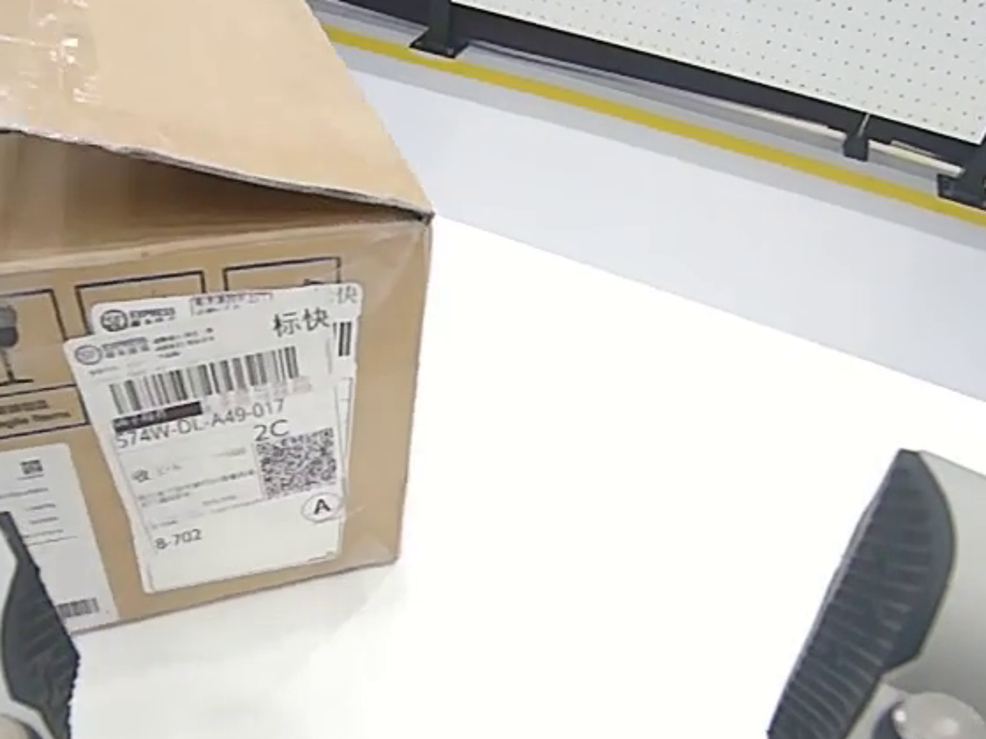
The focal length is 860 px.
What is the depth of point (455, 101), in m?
2.154
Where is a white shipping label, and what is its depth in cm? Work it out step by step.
Pixel: (221, 404)
Opposite edges: (108, 453), (352, 414)
Apparent size = √((352 − 108)² + (453 − 414)²) = 247 px
True size ≈ 7.7 cm
Distance from the camera = focal length × true size ÷ apparent size = 860 × 7.7 ÷ 247 = 26.8 cm
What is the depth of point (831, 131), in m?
2.304
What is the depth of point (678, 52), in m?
2.300
